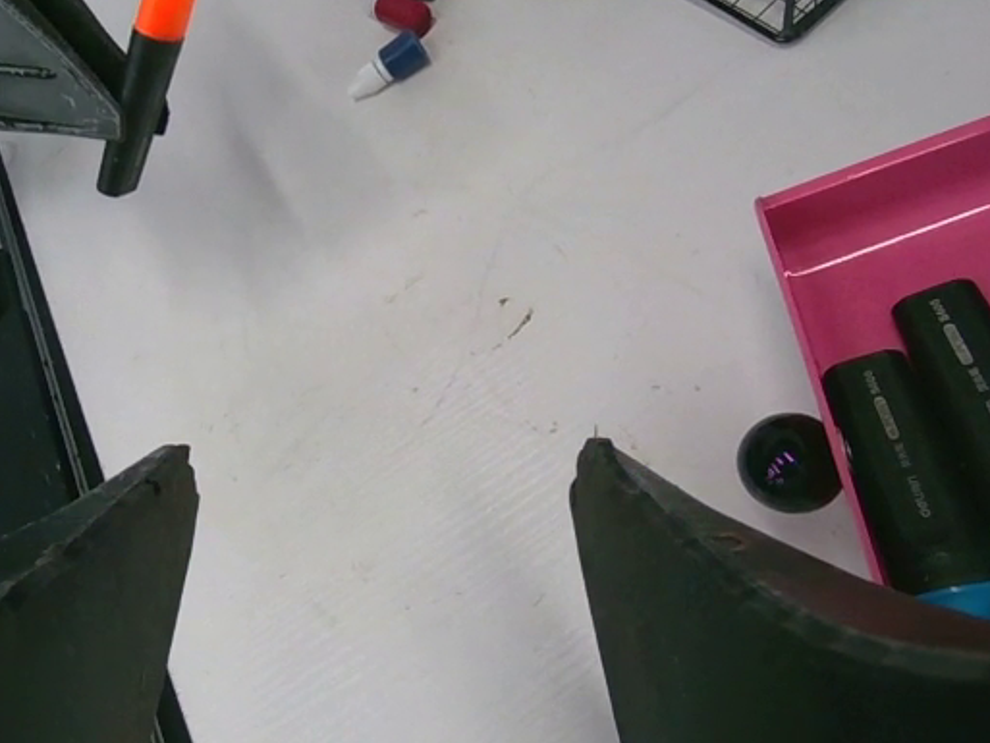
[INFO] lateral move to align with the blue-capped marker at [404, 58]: Right: 0.9 cm.
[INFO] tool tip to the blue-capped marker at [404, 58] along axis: 36.4 cm.
